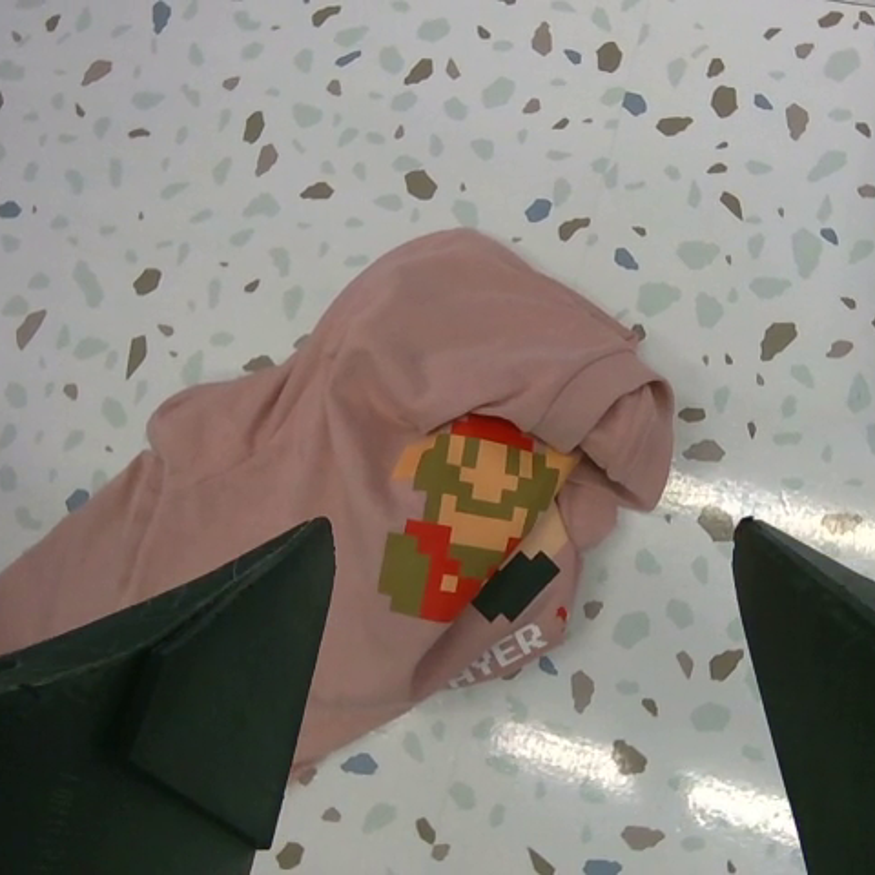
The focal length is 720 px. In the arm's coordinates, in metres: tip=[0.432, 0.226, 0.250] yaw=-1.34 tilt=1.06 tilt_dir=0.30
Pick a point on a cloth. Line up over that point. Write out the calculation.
Cloth: at (463, 414)
Going straight down, the gripper lands at: (587, 560)
Offset right in the picture ≈ -0.052 m
Offset up in the picture ≈ 0.065 m
Picture right, in the arm's axes = (cos(yaw), sin(yaw)) = (cos(-1.34), sin(-1.34)) = (0.229, -0.973)
Picture up, in the arm's axes = (-sin(yaw), cos(yaw)) = (0.973, 0.229)
Move = offset right × picture right + offset up × picture up = -0.052 × (0.229, -0.973) + 0.065 × (0.973, 0.229) = (0.051, 0.065) m
Goal = tip + move = (0.432, 0.226) + (0.051, 0.065) = (0.483, 0.291) m
Length of the move = √(0.051² + 0.065²) = 0.083 m
Lined up to begin with (within 0.02 m)? 0.083 ≥ 0.02, so no
